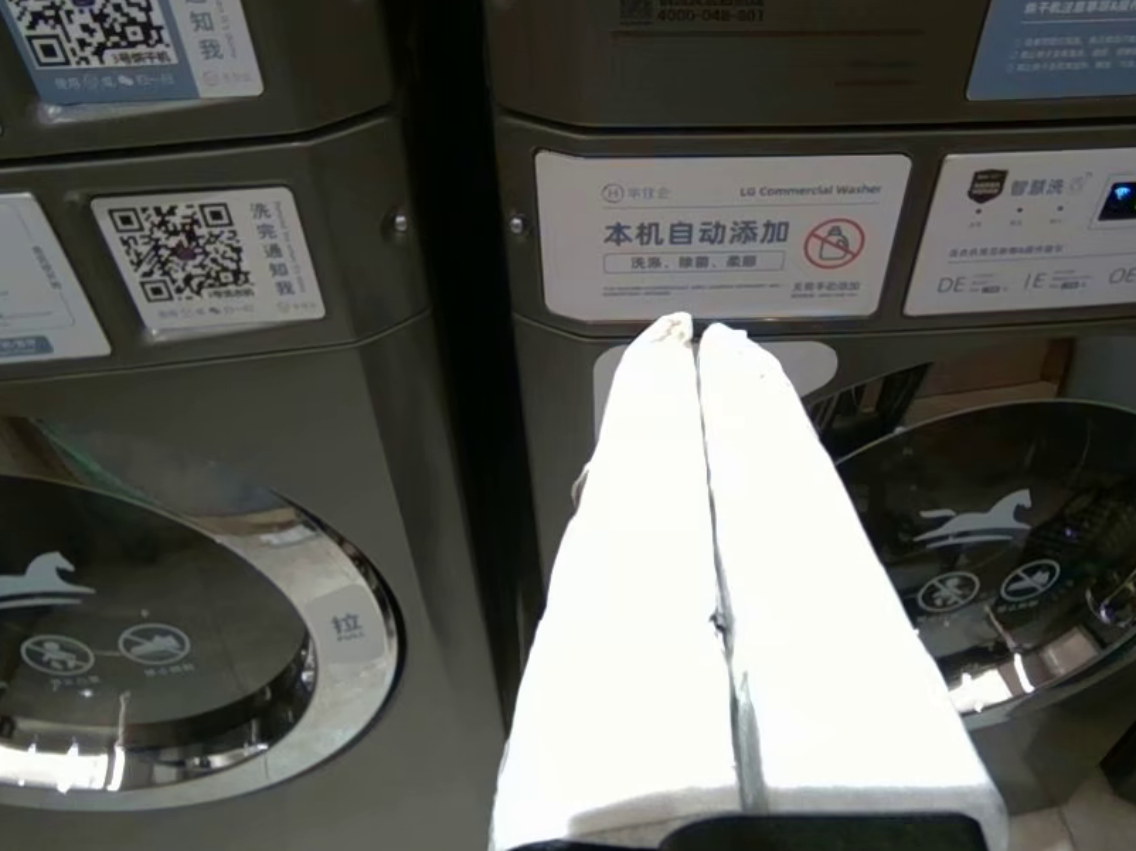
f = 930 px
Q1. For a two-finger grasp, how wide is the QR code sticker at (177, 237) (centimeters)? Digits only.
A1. 6.2

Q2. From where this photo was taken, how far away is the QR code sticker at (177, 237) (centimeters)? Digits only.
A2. 49.3

